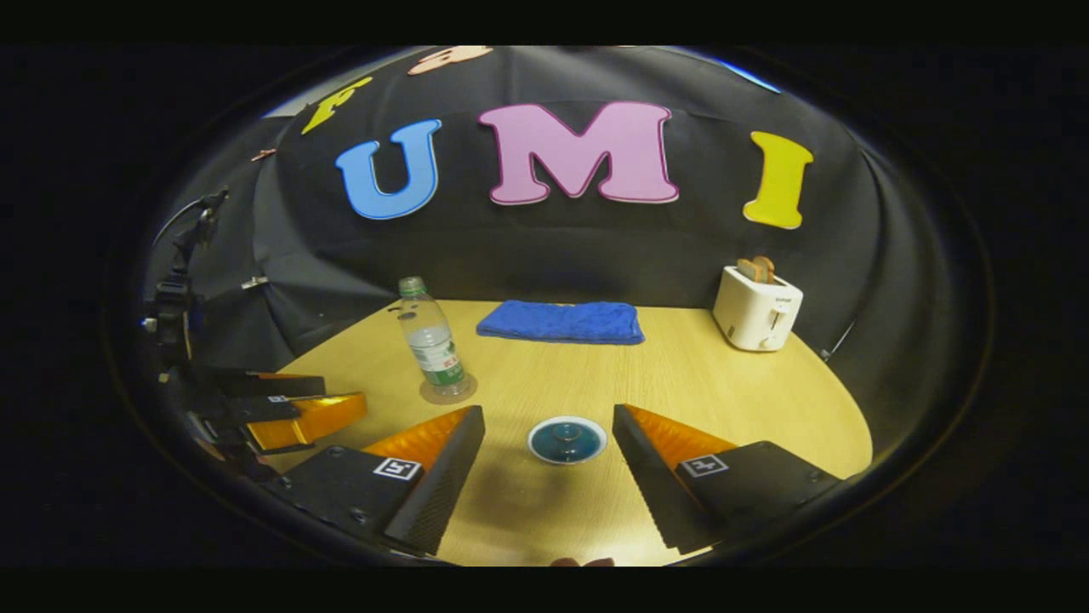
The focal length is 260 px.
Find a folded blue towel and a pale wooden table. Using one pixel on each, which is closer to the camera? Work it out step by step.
Folded blue towel: pixel (561, 323), depth ≈ 53.9 cm
Pale wooden table: pixel (723, 383), depth ≈ 33.7 cm
Depths: 33.7 < 53.9
Closer: pale wooden table
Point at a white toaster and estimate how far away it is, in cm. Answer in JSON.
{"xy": [757, 316], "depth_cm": 34.9}
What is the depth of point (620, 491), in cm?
20.4
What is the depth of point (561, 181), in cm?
39.8
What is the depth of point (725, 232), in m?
0.382
